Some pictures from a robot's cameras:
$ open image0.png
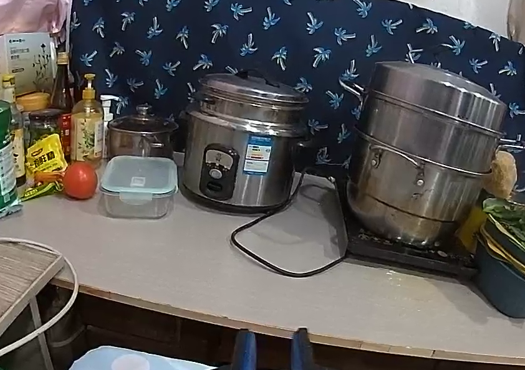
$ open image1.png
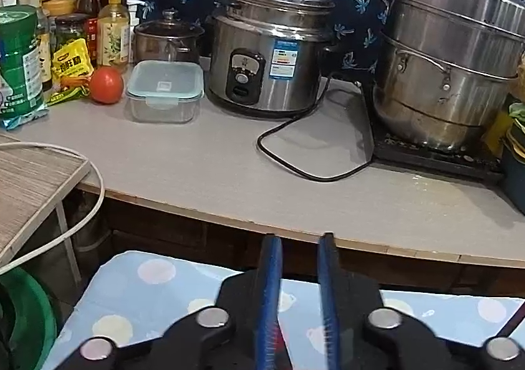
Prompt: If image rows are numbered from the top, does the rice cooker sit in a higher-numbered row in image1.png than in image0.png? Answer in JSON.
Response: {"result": "no"}

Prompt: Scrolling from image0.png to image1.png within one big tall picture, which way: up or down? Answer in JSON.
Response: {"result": "down"}

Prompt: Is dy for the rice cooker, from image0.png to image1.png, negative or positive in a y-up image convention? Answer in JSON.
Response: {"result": "positive"}

